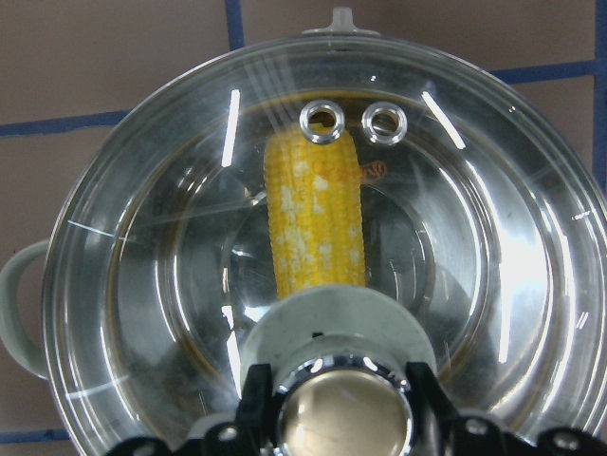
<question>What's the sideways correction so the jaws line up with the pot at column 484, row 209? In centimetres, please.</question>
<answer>From here, 8.4 centimetres right.</answer>
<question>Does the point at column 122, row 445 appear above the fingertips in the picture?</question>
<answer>No.</answer>
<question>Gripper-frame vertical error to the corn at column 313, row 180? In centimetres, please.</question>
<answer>The gripper should go 7.4 centimetres up.</answer>
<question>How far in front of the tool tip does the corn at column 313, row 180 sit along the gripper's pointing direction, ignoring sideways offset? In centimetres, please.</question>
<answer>The corn at column 313, row 180: 6.1 centimetres.</answer>
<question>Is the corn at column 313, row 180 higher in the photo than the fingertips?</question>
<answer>Yes.</answer>
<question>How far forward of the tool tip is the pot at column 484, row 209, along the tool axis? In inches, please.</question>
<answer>3.3 inches forward.</answer>
